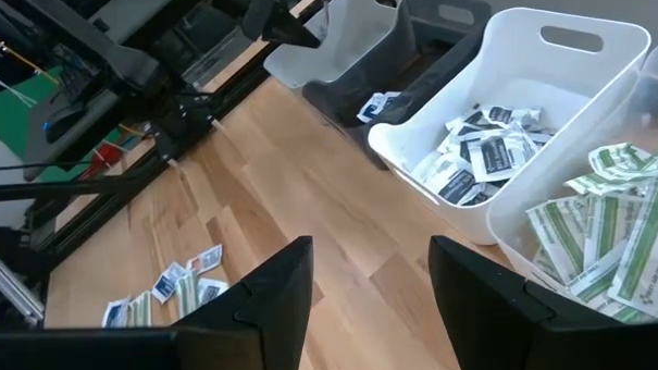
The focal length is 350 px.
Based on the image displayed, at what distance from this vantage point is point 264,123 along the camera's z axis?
58.8 cm

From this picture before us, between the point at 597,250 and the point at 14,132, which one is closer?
the point at 597,250

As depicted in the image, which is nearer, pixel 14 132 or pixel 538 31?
pixel 538 31

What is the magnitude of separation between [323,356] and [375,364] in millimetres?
51

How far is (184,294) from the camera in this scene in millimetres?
446

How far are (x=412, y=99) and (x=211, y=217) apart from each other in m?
0.332

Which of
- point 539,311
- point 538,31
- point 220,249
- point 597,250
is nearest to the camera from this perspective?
point 539,311

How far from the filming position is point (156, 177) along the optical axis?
2.188ft

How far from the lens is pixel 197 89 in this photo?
759 mm

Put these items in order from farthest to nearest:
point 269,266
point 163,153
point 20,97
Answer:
1. point 20,97
2. point 163,153
3. point 269,266

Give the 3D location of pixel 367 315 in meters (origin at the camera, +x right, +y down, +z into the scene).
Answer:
(0.034, 0.117, 0.315)

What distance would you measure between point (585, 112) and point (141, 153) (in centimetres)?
76.4

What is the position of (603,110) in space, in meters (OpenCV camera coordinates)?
(0.198, -0.054, 0.244)

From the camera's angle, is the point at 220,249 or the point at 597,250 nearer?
the point at 597,250

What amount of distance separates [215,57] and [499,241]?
3.634 metres

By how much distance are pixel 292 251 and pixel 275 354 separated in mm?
29

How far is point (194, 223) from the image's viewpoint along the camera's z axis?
525 mm

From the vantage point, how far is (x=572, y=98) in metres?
0.324

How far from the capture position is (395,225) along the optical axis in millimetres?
353

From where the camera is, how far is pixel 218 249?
1.524 ft

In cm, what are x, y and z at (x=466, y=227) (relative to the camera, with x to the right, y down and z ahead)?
(11.0, 3.5, 27.8)

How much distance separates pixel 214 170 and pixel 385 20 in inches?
14.08

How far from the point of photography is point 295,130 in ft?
1.754
